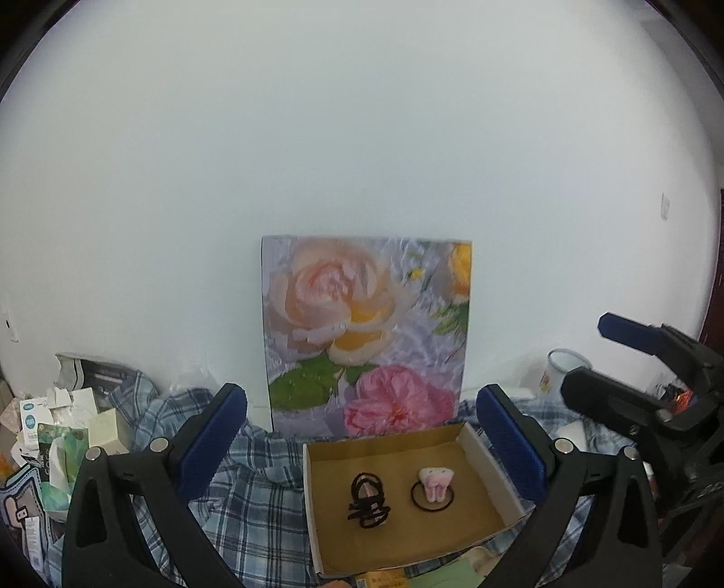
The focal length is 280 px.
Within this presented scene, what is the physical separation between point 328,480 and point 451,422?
21.5cm

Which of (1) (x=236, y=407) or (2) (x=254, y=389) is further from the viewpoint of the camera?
(2) (x=254, y=389)

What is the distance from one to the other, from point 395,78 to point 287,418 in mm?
527

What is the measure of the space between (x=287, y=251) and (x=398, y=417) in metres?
0.292

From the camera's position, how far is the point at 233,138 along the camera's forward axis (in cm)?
29.9

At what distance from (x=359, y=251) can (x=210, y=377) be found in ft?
1.052

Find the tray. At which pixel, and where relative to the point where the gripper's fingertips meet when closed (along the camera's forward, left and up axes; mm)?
(491,466), offset (164, -171, -179)

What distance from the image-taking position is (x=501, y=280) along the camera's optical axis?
44.4 cm

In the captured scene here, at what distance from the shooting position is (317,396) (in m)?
0.382

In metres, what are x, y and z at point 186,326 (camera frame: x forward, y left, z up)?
(0.374, 0.277, -0.034)

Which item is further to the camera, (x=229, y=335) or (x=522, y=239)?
(x=522, y=239)

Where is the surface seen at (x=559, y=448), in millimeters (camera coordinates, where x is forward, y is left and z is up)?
(61, -60, -44)

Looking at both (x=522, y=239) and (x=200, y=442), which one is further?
(x=522, y=239)

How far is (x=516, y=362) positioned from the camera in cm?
52.1

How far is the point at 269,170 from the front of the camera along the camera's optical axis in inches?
12.81

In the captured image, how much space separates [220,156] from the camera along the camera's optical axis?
0.304 metres

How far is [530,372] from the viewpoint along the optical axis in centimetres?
54.1

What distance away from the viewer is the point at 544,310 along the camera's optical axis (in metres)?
0.489
